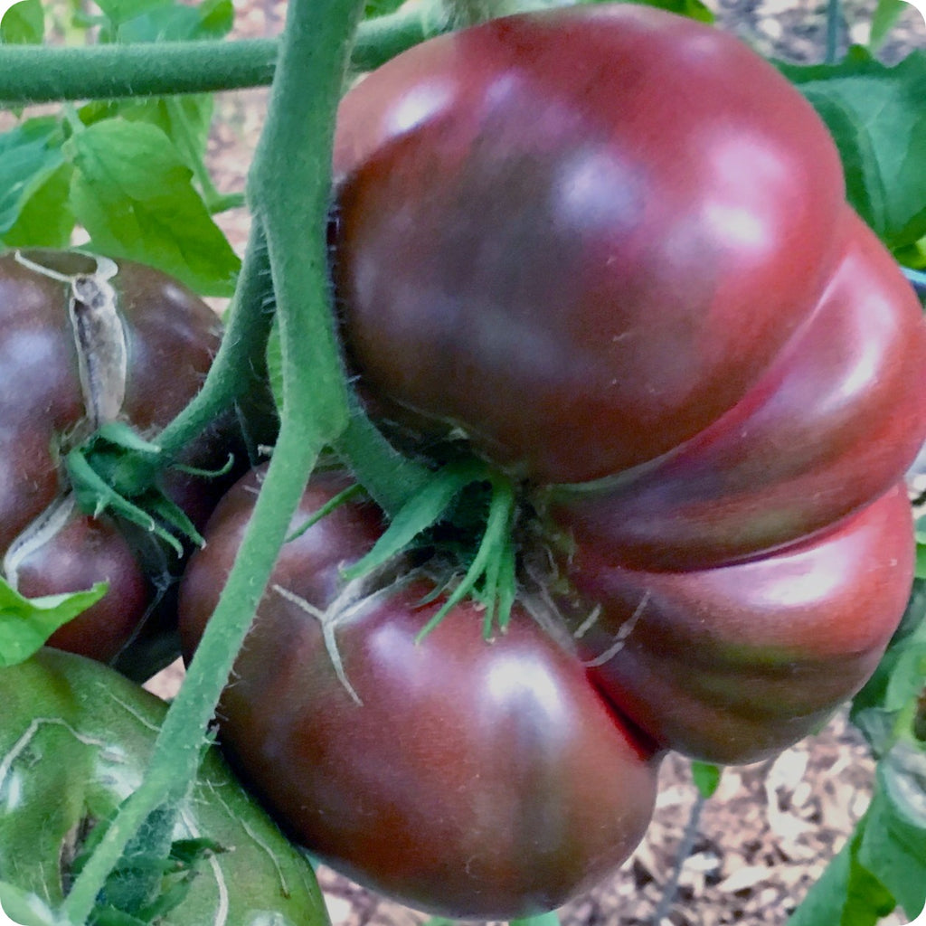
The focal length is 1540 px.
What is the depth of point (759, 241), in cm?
17.5
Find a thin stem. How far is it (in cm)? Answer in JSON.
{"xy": [231, 351], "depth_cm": 20.9}
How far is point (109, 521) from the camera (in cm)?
22.1
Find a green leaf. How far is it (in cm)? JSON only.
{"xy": [146, 205], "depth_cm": 26.7}
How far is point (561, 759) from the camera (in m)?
0.202
